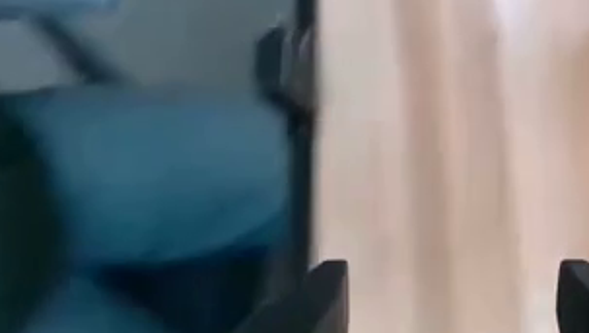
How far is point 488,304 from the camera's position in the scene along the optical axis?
37.9 centimetres

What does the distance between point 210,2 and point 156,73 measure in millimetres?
236

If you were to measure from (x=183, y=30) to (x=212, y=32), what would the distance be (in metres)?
0.091

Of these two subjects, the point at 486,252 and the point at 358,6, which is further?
the point at 358,6

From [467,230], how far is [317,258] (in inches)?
4.16

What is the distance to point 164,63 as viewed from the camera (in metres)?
1.753

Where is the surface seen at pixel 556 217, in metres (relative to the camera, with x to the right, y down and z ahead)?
(0.167, 0.032, 0.380)

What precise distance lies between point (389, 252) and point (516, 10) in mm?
198

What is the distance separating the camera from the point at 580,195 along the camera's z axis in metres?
0.378

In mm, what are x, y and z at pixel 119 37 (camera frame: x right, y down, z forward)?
(-466, -352, 1855)

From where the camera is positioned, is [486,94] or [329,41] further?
[329,41]

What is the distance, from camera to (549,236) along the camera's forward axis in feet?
1.239

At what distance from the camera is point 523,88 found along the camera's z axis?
0.419 m

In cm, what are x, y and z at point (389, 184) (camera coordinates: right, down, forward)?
(6.7, 1.2, 43.7)

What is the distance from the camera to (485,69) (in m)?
0.437

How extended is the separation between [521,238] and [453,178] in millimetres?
62

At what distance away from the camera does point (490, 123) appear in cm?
42.1

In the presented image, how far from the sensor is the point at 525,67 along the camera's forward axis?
1.390 ft

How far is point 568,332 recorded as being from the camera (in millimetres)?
93

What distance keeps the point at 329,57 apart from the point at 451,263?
19.1 cm
